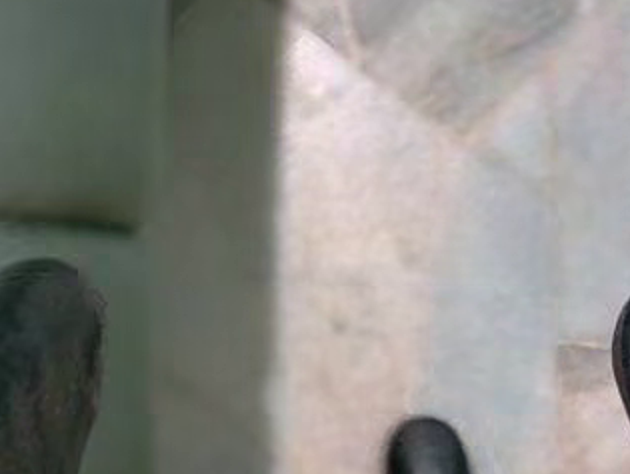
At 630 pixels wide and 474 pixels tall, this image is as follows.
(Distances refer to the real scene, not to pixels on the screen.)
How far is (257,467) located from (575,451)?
25.9cm

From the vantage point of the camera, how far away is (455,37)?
26.70 inches

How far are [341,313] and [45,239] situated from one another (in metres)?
0.394

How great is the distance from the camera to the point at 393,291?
67.2 centimetres

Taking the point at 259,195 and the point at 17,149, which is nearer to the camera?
the point at 17,149

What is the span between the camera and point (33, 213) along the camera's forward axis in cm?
29.6

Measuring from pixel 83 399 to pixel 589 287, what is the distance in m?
0.625

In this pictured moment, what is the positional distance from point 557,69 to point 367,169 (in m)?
0.176

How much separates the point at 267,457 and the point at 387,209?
22.7cm

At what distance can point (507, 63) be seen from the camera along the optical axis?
676 millimetres

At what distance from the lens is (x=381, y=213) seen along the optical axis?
675mm

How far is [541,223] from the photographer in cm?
66.9

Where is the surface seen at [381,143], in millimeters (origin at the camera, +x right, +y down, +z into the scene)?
(53, -77, 677)

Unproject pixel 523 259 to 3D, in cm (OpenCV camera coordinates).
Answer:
(16.8, 1.8, 66.8)

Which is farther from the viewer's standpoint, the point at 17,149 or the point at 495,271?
the point at 495,271

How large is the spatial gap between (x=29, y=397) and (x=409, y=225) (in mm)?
607

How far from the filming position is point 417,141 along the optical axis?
676 mm

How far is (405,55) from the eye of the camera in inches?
26.74

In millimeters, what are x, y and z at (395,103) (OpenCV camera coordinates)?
(65, -110, 678)

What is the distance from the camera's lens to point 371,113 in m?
0.678
